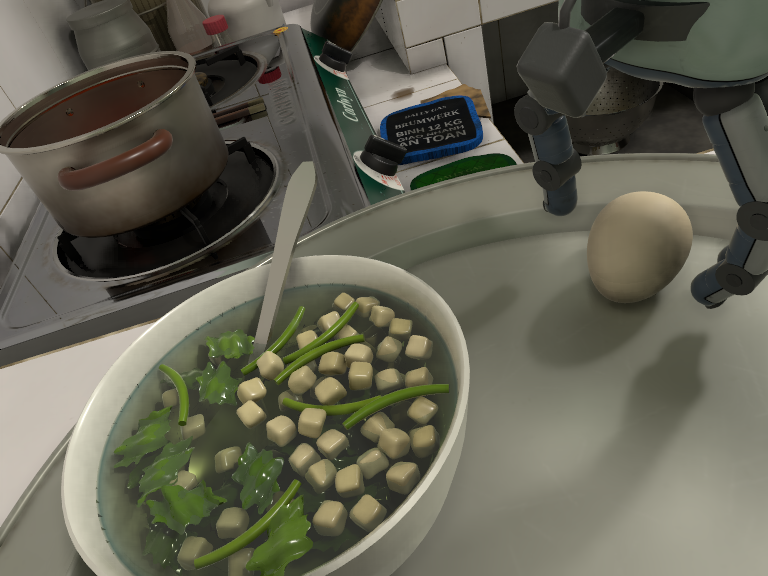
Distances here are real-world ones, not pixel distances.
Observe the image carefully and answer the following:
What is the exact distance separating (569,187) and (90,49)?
0.856 meters

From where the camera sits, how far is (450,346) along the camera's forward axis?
241 mm

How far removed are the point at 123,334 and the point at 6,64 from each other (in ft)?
1.737

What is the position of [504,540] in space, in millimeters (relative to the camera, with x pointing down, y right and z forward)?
(101, 48, 237)

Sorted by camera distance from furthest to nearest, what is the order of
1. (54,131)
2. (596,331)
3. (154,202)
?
1. (54,131)
2. (154,202)
3. (596,331)

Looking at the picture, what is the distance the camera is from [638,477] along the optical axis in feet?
0.796

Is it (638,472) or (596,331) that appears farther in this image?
(596,331)

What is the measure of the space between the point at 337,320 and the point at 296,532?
98mm

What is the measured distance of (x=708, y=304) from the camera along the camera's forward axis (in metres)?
0.270

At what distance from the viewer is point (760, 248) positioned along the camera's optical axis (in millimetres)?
231

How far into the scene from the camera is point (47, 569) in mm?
259

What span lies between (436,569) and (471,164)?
0.485 m

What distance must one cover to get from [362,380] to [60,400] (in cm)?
23.4

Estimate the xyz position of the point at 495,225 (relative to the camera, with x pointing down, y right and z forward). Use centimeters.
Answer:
(-4.0, 7.1, 37.5)

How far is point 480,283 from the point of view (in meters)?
0.351

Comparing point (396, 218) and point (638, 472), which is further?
point (396, 218)

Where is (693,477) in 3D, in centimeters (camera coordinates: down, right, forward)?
(7.6, 12.4, 23.7)

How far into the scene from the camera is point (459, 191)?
396 millimetres

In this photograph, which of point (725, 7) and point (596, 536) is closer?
point (725, 7)

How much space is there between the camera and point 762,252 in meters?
0.232

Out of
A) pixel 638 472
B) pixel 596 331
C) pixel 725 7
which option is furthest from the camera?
pixel 596 331

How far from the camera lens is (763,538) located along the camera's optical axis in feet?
0.706

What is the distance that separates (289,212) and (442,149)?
1.381 ft
